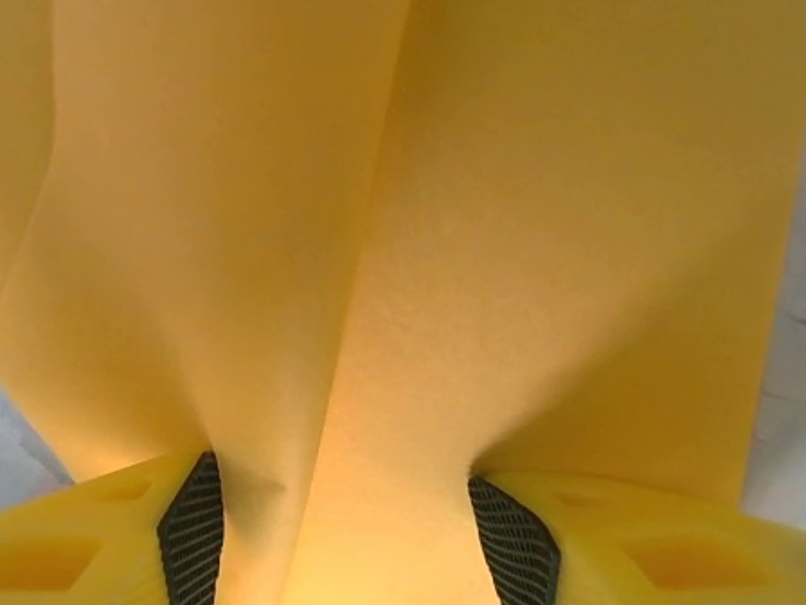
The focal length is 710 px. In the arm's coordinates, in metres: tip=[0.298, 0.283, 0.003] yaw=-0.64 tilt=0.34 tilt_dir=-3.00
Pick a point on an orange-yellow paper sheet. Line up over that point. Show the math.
Orange-yellow paper sheet: at (339, 135)
Where the gripper would land: (359, 485)
Gap right in the picture ≈ -0.001 m
Gap up in the picture ≈ 0.055 m
Picture right, in the arm's axes = (cos(yaw), sin(yaw)) = (cos(-0.64), sin(-0.64)) = (0.802, -0.597)
Picture up, in the arm's axes = (-sin(yaw), cos(yaw)) = (0.597, 0.802)
Move = gap right * picture right + gap up * picture up = -0.001 * (0.802, -0.597) + 0.055 * (0.597, 0.802) = (0.032, 0.045) m
Goal = tip + move = (0.298, 0.283) + (0.032, 0.045) = (0.330, 0.328) m
Distance to move = sqrt(0.032^2 + 0.045^2) = 0.055 m
Already lined up (within 0.02 m)? 0.055 >= 0.02, so no
